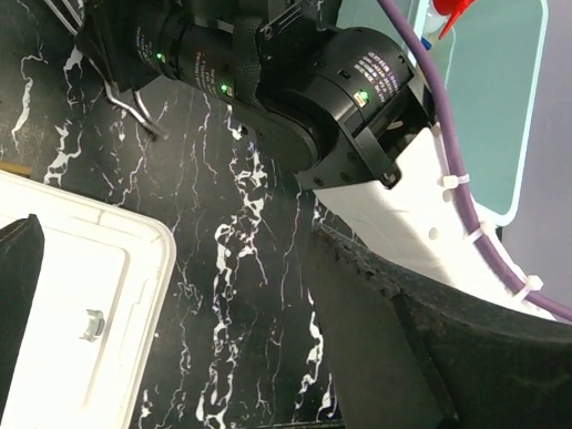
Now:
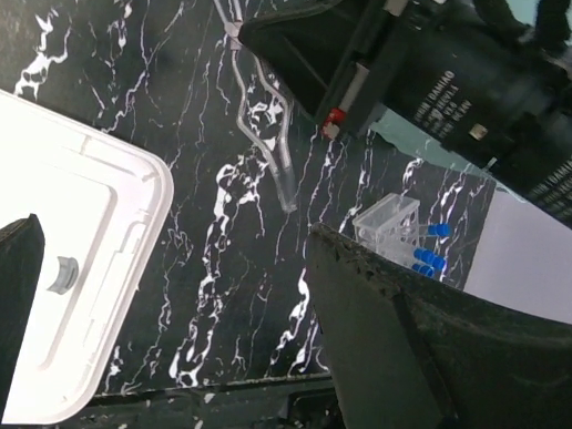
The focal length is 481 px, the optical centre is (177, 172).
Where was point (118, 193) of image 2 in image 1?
[131, 254]
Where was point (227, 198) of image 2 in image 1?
[227, 253]
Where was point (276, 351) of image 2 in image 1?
[299, 396]
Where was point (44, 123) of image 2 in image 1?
[67, 203]
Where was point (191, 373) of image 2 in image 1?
[217, 416]
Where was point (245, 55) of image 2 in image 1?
[224, 134]
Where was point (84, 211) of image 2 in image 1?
[105, 270]
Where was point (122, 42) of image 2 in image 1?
[122, 137]
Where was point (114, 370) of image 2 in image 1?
[145, 412]
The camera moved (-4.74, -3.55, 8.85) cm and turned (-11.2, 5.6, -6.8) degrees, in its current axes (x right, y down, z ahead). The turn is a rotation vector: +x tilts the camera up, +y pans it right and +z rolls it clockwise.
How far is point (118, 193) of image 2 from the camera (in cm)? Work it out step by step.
Same point in image 1: (131, 254)
Lens distortion: small
Corrected for the turn = (131, 254) rotated by (11.2, -5.6, 6.8) degrees = (80, 151)
Parallax in y = 151 - 193 = -42 px
Pixels from centre = 151 - 172 = -21 px
Depth = (focal length * move down - pixels from centre * move ahead) / parallax = (481 * (-3.55) - (-21) * 8.85) / (-42) = (-1707.55 - (-185.85)) / (-42) = -1521.7 / (-42) = 36.2 cm
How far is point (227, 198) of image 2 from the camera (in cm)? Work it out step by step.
Same point in image 1: (227, 253)
Lens distortion: small
Corrected for the turn = (227, 253) rotated by (11.2, -5.6, 6.8) degrees = (175, 161)
Parallax in x = 175 - 227 = -52 px
Pixels from centre = 175 - 177 = -2 px
Depth = (focal length * move right - pixels from centre * move ahead) / parallax = (481 * (-4.74) - (-2) * 8.85) / (-52) = (-2279.94 - (-17.7)) / (-52) = -2262.24 / (-52) = 43.5 cm
